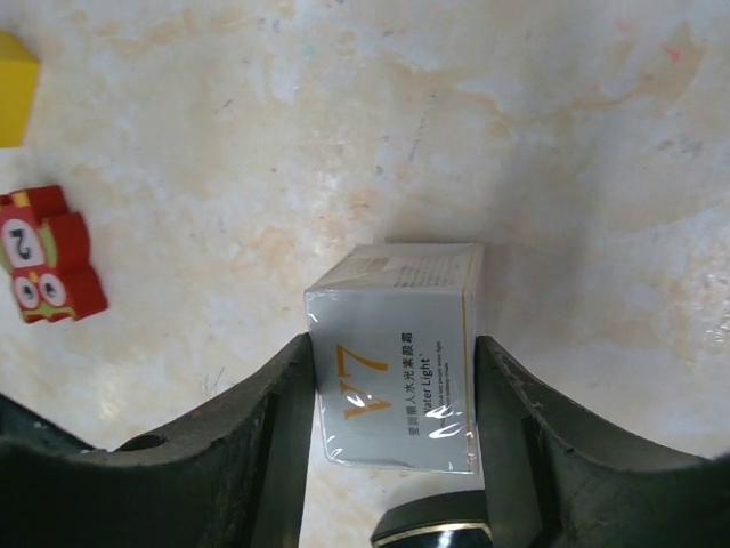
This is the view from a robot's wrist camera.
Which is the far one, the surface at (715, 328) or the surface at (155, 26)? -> surface at (155, 26)
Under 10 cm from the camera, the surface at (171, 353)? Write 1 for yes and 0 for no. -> 0
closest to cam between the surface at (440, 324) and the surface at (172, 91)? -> surface at (440, 324)
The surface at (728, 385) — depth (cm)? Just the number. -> 15.1
